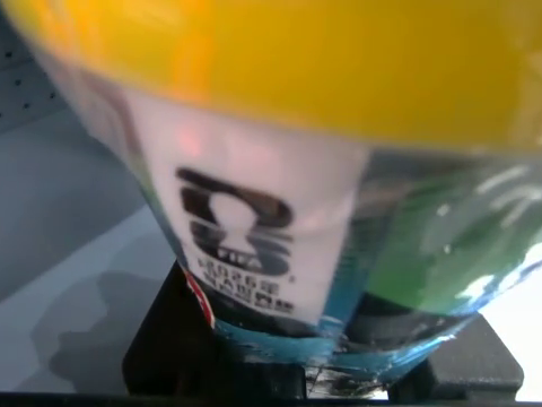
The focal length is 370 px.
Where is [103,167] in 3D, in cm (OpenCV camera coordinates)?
(-14.9, -3.2, 33.6)

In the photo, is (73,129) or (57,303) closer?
(57,303)

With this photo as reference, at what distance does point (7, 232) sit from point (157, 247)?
0.109 metres

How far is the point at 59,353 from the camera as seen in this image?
0.757ft

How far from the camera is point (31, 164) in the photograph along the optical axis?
0.321 metres

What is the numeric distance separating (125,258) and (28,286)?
6.4cm

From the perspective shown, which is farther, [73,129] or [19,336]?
[73,129]

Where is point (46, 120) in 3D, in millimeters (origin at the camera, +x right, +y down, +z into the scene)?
(-213, -79, 358)

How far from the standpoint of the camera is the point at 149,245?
293 mm

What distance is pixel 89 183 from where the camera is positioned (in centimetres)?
32.2

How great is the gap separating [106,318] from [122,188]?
4.68 inches

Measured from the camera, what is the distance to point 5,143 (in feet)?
1.083

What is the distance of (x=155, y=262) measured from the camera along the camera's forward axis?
11.22 inches

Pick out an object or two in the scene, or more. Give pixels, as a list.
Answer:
- white label panel (236, 236)

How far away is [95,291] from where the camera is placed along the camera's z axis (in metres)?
0.262

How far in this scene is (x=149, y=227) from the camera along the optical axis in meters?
0.305

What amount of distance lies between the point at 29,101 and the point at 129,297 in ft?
0.698
